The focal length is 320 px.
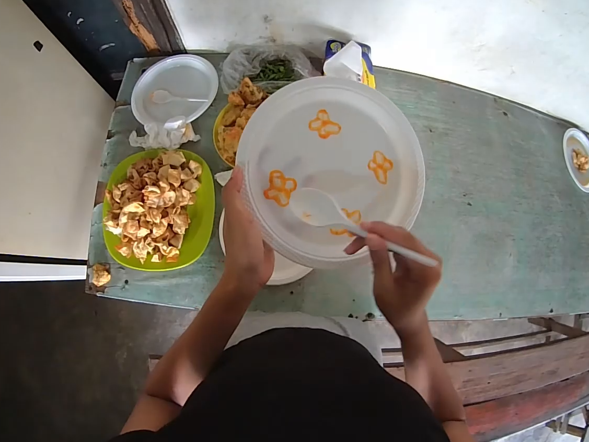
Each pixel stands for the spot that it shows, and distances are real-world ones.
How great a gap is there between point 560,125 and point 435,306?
28.35 inches

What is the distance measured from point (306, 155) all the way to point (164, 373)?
0.976 feet

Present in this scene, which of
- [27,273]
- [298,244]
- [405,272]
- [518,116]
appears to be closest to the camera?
[405,272]

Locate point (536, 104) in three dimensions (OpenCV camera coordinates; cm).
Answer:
(72.1, -36.0, 71.3)

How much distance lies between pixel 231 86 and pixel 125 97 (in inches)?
10.34

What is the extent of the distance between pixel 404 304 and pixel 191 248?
0.448 metres

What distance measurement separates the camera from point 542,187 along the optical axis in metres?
0.701

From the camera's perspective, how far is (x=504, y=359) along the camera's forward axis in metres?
0.856

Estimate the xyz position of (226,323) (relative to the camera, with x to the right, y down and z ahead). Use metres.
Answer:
(-0.073, 0.109, 0.329)

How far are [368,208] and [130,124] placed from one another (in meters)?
0.579

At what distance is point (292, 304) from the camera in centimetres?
62.9

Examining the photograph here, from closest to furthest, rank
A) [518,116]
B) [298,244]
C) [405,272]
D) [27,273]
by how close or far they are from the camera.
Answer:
[405,272]
[298,244]
[27,273]
[518,116]

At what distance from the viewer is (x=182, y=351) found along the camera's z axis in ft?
1.056

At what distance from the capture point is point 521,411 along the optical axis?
0.827 metres

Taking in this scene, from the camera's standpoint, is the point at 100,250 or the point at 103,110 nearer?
the point at 100,250

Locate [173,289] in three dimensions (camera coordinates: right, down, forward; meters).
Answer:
(-0.251, 0.139, 0.623)

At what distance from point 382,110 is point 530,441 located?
229.9 cm

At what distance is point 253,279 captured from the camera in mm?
309

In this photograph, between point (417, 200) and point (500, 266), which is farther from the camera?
point (500, 266)

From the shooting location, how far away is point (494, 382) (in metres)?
0.847

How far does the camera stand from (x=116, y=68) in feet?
2.432

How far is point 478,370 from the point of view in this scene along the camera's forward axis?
85.6cm
